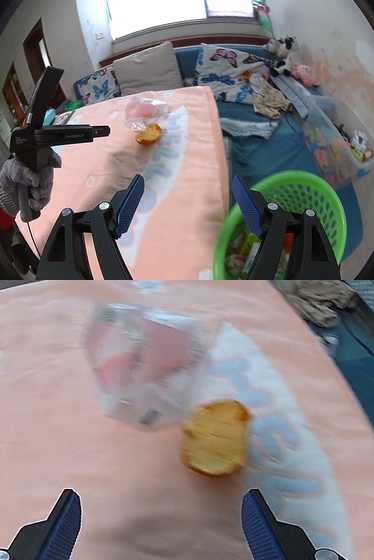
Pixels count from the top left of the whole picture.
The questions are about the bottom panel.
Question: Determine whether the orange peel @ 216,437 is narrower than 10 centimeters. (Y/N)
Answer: Y

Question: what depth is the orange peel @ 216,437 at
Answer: 231 millimeters

